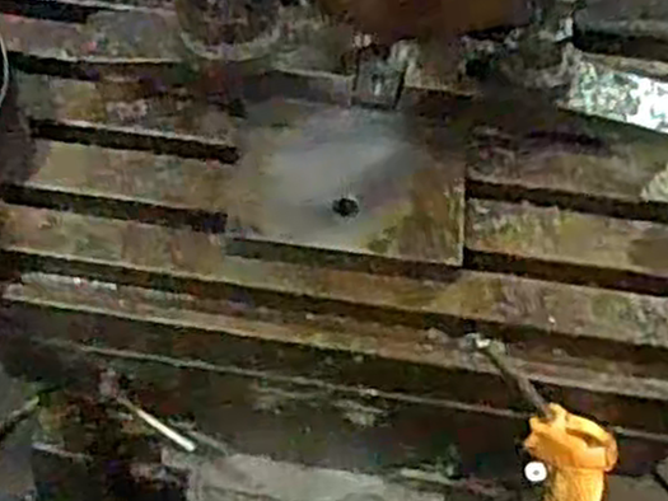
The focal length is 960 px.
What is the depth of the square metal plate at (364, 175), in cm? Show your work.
Edges: (231, 172), (465, 199)
Physical size ≈ 13.3 cm
Size in pixels = √((465 - 231)² + (199 - 172)²) = 236 px
Depth = focal length · physical size / size in pixels = 960 · 13.3 / 236 = 54.1 cm
